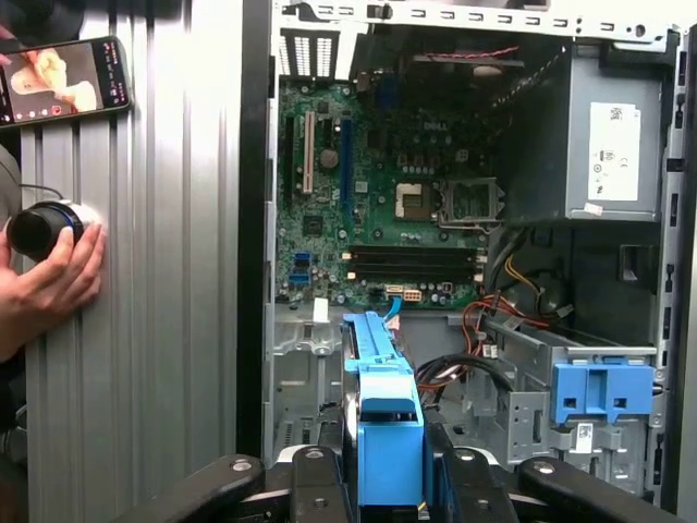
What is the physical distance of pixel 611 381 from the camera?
344mm

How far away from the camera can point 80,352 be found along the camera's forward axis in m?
0.48

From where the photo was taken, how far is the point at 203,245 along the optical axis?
18.97 inches

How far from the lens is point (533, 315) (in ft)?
1.64

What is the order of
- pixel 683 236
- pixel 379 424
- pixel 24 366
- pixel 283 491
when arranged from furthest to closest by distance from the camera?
pixel 24 366 > pixel 683 236 > pixel 379 424 > pixel 283 491

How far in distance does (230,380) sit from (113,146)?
292 mm

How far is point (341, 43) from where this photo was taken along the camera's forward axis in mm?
377

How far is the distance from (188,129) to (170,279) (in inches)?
6.63

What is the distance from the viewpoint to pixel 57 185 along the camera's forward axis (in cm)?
46.8

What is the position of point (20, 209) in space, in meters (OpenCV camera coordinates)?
(-0.372, -0.065, 0.483)

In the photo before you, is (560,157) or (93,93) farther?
(93,93)

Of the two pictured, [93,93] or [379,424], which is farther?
[93,93]

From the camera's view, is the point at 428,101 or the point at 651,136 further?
the point at 428,101

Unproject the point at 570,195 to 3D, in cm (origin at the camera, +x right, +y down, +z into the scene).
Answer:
(17.9, -5.8, 34.6)

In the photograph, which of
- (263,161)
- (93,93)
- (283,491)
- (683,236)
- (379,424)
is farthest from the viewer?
(93,93)

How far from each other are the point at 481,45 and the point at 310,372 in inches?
14.44

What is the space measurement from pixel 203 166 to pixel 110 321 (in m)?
0.20

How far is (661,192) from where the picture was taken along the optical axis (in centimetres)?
34.9

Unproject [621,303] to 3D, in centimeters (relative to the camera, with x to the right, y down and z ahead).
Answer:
(26.5, 3.5, 41.4)

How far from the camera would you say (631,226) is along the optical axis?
1.309 feet

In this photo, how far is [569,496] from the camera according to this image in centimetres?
9.6

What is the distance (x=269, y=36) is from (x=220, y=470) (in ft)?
0.99

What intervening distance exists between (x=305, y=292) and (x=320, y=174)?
0.13 metres
